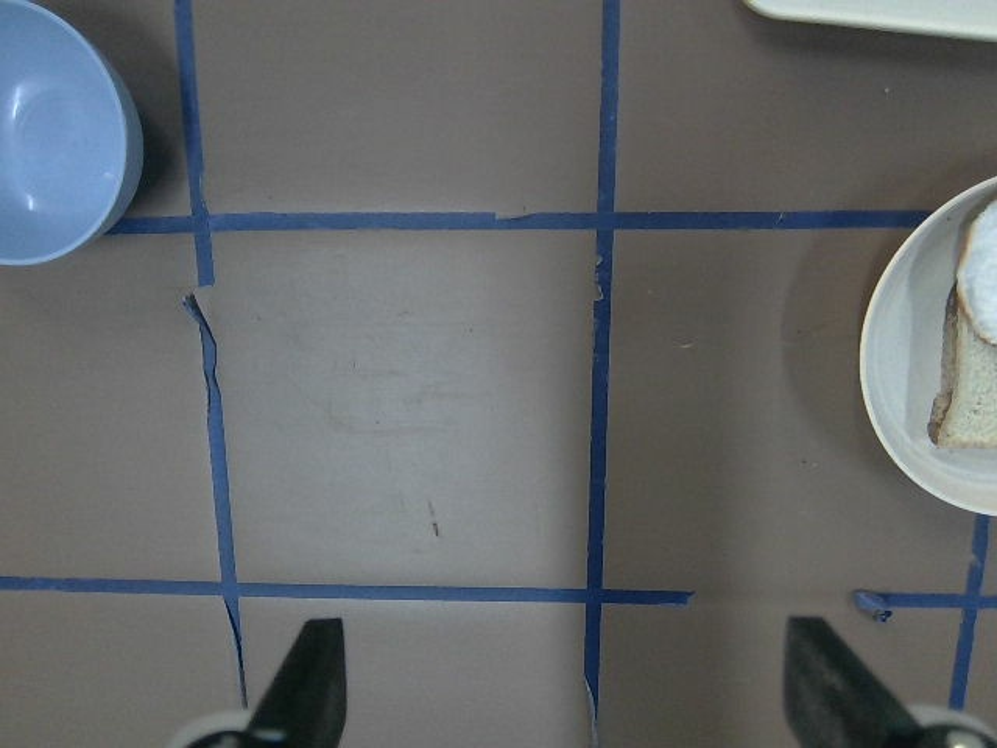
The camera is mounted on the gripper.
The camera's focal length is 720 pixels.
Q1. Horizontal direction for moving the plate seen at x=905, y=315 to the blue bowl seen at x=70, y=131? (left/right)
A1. left

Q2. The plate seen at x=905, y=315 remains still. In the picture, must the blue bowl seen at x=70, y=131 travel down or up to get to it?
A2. down

